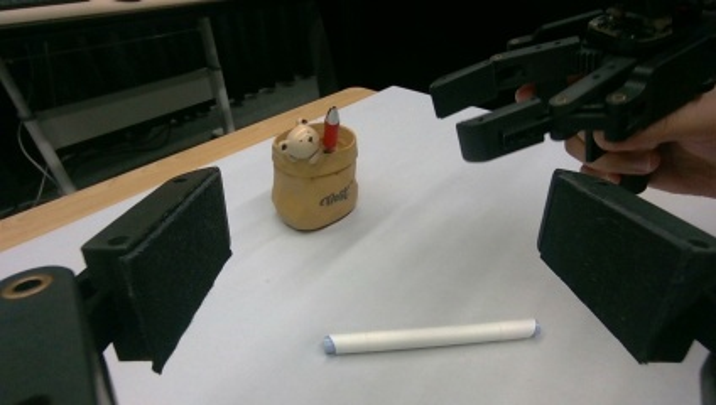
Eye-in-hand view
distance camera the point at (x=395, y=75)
1324 mm
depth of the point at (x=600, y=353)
238 mm
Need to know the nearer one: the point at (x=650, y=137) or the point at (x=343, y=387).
the point at (x=650, y=137)
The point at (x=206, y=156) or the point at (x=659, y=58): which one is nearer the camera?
the point at (x=659, y=58)
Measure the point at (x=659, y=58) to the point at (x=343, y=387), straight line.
240 mm
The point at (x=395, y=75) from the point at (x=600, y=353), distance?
1223 mm
